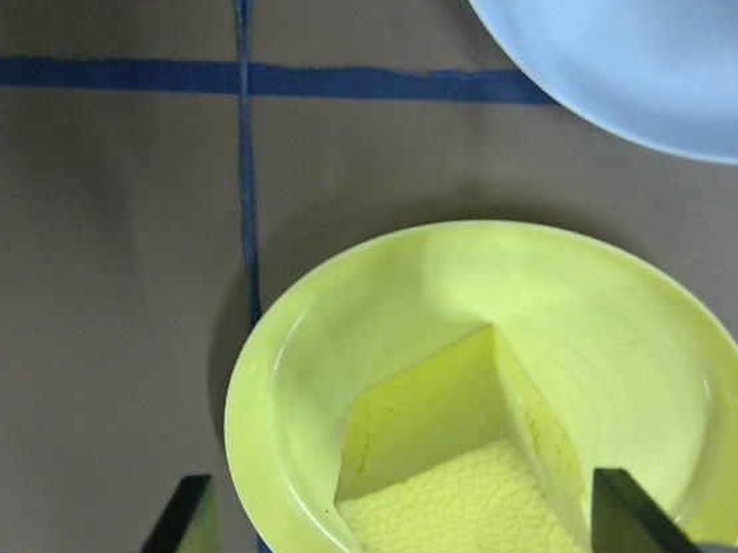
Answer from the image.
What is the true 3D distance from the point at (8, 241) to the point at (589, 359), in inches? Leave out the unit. 8.8
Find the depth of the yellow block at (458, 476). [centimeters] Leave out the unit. 17.2
